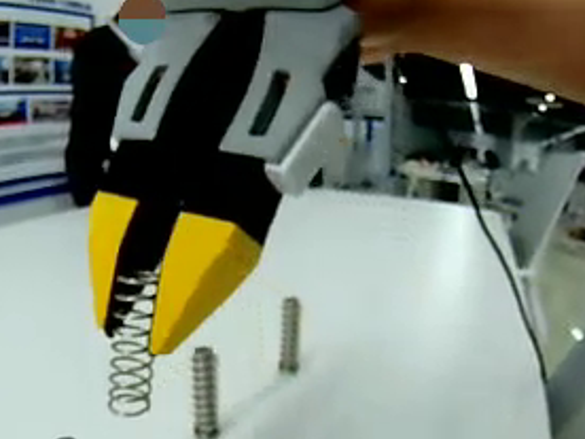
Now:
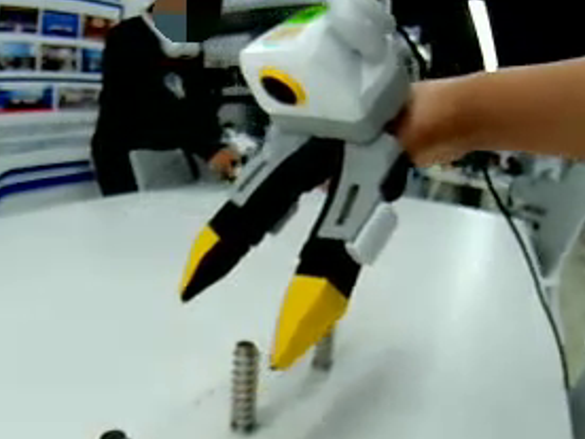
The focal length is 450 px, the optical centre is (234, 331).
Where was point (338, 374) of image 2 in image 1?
[304, 377]
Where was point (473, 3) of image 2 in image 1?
hidden
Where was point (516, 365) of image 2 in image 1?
[490, 359]
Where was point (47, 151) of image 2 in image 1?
[23, 164]
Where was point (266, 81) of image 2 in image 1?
moved
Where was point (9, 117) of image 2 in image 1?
out of view
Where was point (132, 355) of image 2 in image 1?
[100, 366]
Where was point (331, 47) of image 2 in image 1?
moved
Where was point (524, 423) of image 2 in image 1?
[498, 417]
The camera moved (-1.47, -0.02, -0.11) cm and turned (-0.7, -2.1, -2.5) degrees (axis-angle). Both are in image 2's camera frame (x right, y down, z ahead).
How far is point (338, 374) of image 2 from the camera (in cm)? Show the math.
Match in image 1: (304, 377)
Lens distortion: small
Without the rotation = (304, 377) rotated by (0.7, 2.1, 2.5) degrees = (319, 375)
Disparity in x = 319 - 338 = -19 px
Pixels from centre = 319 - 234 = 85 px
Depth = (focal length * move right - pixels from centre * move ahead) / disparity = (450 * (-1.47) - 85 * (-0.11)) / (-19) = (-661.5 - (-9.35)) / (-19) = -652.15 / (-19) = 34.3 cm
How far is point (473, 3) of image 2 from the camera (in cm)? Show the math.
Match in image 1: hidden, so can't triangulate
Depth: about 327.4 cm
